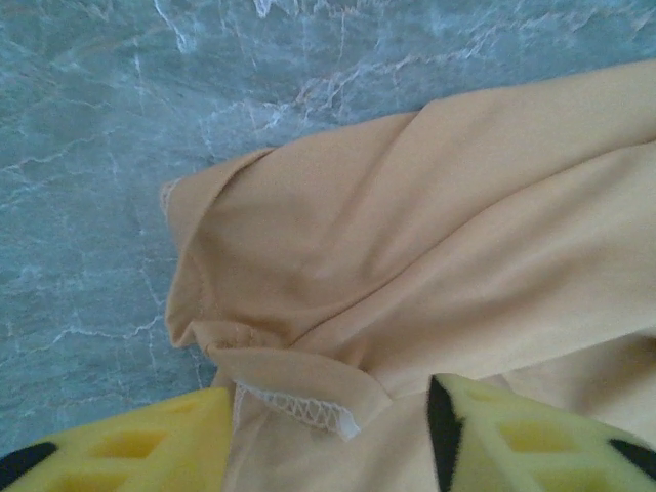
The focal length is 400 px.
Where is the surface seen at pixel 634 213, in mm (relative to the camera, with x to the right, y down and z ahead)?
(108, -12, 138)

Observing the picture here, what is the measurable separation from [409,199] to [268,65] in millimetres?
59

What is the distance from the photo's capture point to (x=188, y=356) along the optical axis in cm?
13.1

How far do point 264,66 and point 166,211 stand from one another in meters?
0.053

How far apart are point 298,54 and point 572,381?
15.0 cm

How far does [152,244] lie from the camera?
0.124 m

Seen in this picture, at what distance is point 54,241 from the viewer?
0.392 feet

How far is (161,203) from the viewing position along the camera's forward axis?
12.2 cm

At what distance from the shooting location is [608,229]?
136mm

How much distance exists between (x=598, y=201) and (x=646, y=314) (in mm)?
46

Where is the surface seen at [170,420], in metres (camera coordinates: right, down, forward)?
(-0.028, 0.031, 0.072)

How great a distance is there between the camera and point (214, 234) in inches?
4.79

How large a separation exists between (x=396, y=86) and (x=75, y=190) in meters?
0.102

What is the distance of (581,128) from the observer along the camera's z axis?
13.5 centimetres

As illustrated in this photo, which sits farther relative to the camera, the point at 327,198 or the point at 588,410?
the point at 588,410

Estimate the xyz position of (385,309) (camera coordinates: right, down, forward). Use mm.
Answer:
(20, 19, 127)

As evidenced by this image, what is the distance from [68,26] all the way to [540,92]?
144 millimetres

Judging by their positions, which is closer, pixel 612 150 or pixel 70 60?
pixel 70 60

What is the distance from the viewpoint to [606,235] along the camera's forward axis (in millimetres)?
136

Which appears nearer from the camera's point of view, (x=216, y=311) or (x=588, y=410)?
(x=216, y=311)

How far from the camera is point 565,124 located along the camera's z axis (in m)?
0.135
